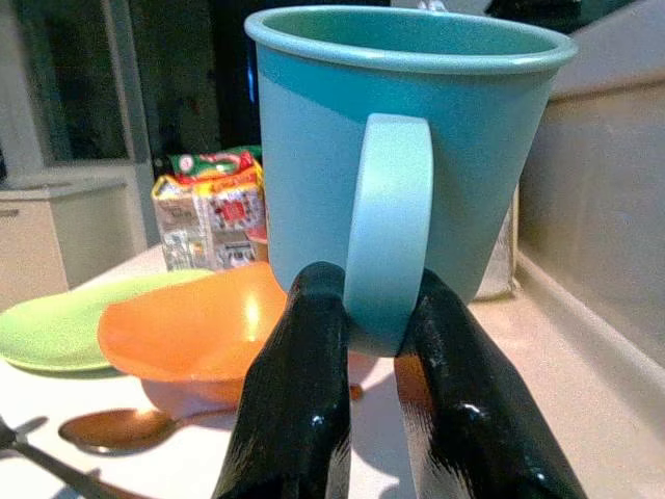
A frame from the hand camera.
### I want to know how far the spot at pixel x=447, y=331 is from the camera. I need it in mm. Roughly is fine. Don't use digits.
Sixty-eight millimetres.

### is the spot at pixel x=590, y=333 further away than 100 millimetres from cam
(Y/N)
Y.

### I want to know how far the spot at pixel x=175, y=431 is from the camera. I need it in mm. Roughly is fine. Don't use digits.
Two hundred sixty-six millimetres.

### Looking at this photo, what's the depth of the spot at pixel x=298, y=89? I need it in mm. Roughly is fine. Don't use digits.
One hundred one millimetres.

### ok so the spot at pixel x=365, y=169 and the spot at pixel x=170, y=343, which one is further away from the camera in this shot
The spot at pixel x=170, y=343.

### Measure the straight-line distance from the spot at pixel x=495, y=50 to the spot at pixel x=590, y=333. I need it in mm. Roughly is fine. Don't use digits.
Two hundred fifty-six millimetres.

